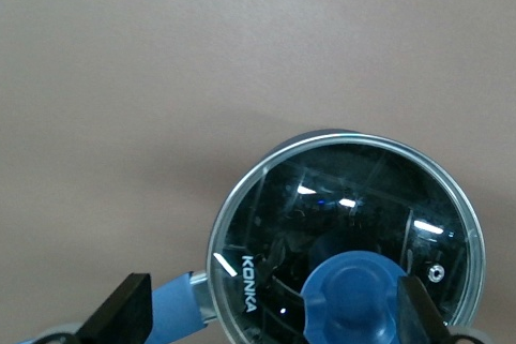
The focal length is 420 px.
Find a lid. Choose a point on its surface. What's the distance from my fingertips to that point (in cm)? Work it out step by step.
Where the fingertips would meet: pixel (275, 283), depth ≈ 16.4 cm
Lid: pixel (331, 194), depth ≈ 25.8 cm
Ahead = object depth − fingertip depth = 25.8 − 16.4 = 9.4 cm
Right of the fingertips ≈ 2.8 cm
Down from the fingertips ≈ -2.0 cm
Total distance = √(ahead² + right² + down²) = √(9.4² + 2.8² + (-2.0)²) = 10.0 cm
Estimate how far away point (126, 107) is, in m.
0.330
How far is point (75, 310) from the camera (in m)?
0.344
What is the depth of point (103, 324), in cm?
11.6
